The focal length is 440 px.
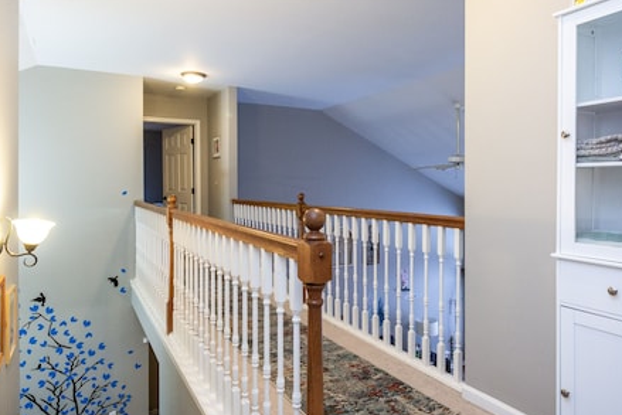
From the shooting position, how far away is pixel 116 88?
4976 millimetres

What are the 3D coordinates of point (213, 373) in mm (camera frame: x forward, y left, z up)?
(2276, 501, -846)

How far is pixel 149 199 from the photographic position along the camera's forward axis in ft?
28.8

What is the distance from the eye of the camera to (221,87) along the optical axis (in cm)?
555

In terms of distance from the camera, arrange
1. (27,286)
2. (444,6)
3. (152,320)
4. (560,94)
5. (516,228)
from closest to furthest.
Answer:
1. (560,94)
2. (516,228)
3. (444,6)
4. (152,320)
5. (27,286)

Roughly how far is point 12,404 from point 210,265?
5.09ft

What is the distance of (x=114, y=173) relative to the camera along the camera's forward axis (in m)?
5.03

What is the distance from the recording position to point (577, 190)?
61.2 inches

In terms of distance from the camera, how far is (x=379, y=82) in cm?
540

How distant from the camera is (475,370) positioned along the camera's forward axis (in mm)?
2279

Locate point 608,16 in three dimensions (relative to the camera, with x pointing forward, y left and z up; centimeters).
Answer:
(144, -99, 64)

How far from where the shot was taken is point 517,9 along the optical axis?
1968mm

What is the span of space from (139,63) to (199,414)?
3.56m

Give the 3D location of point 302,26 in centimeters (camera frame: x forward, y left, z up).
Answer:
(355, 7, 150)

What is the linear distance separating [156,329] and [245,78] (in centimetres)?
299

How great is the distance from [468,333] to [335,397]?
77 cm

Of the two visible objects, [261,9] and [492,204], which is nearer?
[492,204]

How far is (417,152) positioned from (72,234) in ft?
16.5

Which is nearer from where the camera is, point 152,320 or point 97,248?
point 152,320

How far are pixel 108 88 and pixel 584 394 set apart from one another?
5113mm

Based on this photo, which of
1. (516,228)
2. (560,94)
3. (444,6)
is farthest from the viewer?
(444,6)

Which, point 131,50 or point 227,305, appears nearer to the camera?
point 227,305

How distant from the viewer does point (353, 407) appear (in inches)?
88.0
